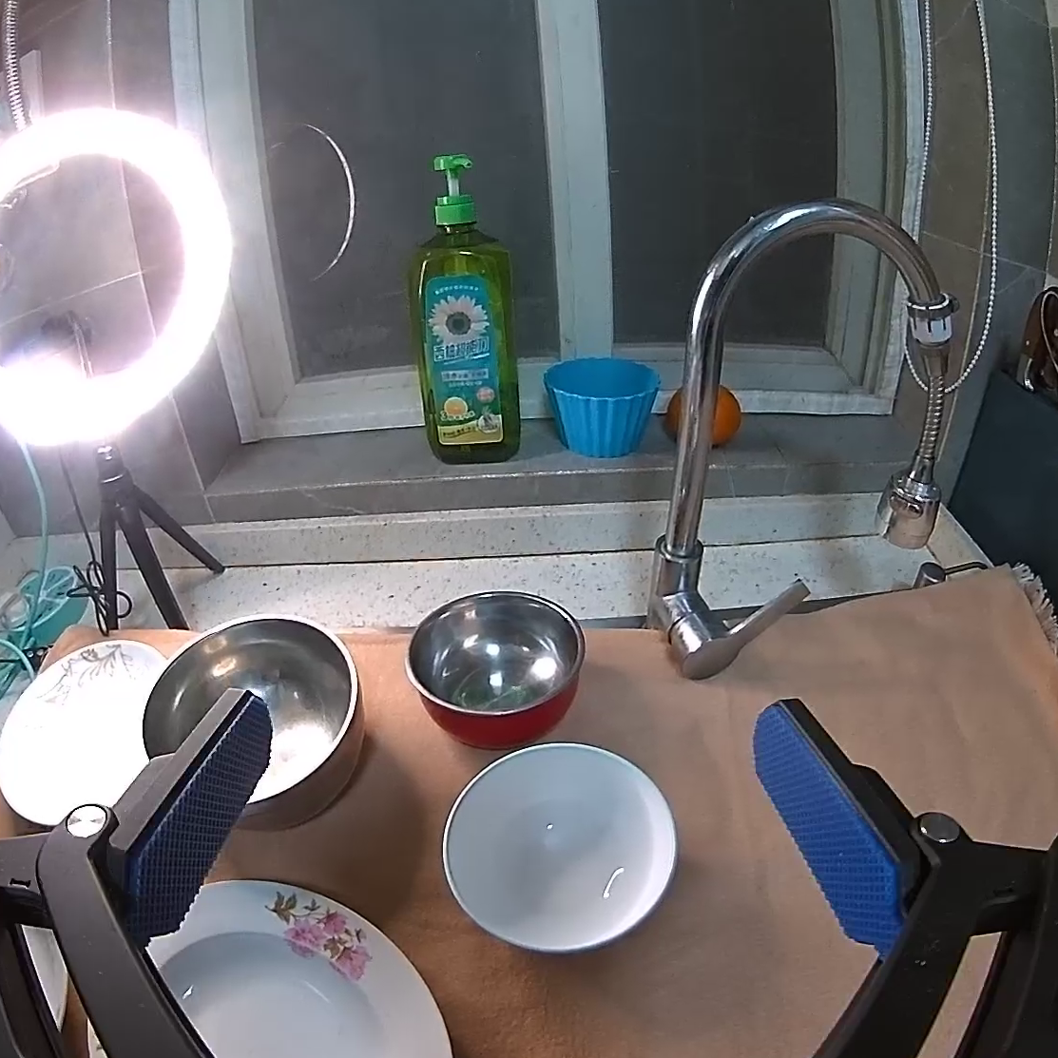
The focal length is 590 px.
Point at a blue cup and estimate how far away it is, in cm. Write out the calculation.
Position in the image: (600, 404)
Edges: (550, 407), (653, 407)
Size in pixels = 653 - 550 = 103 px
Physical size: about 9.5 cm
Depth = focal length * physical size / size in pixels = 590 * 9.5 / 103 = 54.4 cm
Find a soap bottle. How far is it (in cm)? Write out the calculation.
Position in the image: (467, 350)
Edges: (411, 312), (512, 305)
Size in pixels = sqrt((512 - 411)^2 + (312 - 305)^2) = 101 px
Physical size: about 8.6 cm
Depth = focal length * physical size / size in pixels = 590 * 8.6 / 101 = 50.2 cm
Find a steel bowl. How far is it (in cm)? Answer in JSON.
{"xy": [302, 709], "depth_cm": 34.3}
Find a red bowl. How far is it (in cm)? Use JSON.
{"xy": [496, 665], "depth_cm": 38.5}
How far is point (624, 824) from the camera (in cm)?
26.5
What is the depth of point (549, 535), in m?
0.559
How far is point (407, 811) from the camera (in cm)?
31.7
